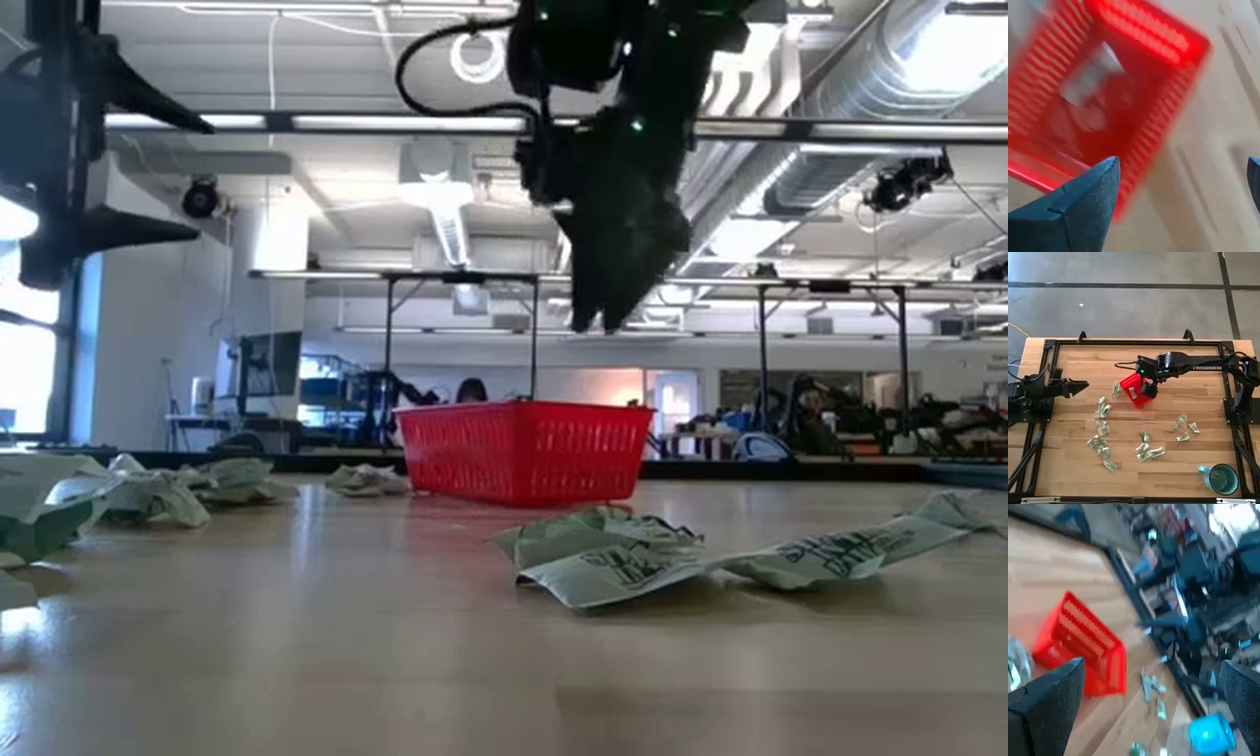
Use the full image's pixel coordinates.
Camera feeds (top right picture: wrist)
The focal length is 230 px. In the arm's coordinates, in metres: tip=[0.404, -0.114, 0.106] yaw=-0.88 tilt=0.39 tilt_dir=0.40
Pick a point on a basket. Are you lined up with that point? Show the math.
Basket: at (1088, 105)
Where the gripper would land: (1163, 147)
Error right in the image ~ -0.068 m
Error up in the image ~ 0.039 m
Image right, in the arm's axes = (cos(yaw), sin(yaw)) = (cos(-0.88), sin(-0.88)) = (0.637, -0.771)
Image up, in the arm's axes = (-sin(yaw), cos(yaw)) = (0.771, 0.637)
Move = error right * image right + error up * image up = -0.068 * (0.637, -0.771) + 0.039 * (0.771, 0.637) = (-0.013, 0.077) m
Target = tip + move = (0.404, -0.114) + (-0.013, 0.077) = (0.391, -0.037) m
Length of the move = sqrt((-0.013)**2 + 0.077**2) = 0.078 m
Lined up (within 0.02 m)? 0.078 >= 0.02, so no
